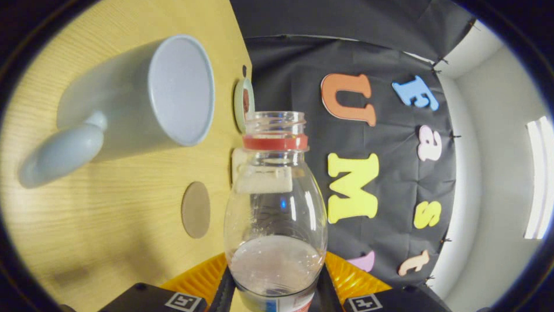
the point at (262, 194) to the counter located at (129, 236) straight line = 18.4 cm
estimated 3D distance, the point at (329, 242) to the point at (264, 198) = 88.3 cm
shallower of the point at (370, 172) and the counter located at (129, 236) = the counter located at (129, 236)
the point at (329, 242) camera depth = 80.7 cm
